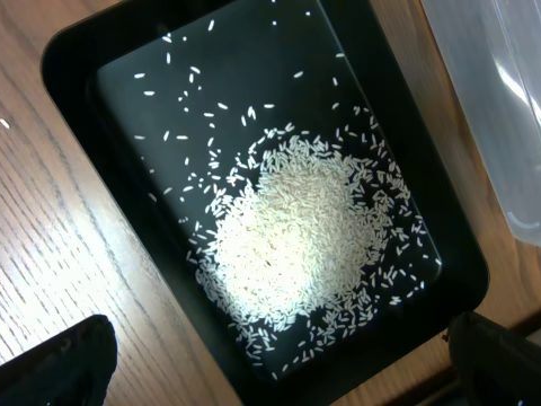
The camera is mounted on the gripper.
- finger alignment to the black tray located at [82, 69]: Left 118 mm and up 49 mm
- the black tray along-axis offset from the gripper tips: 160 mm
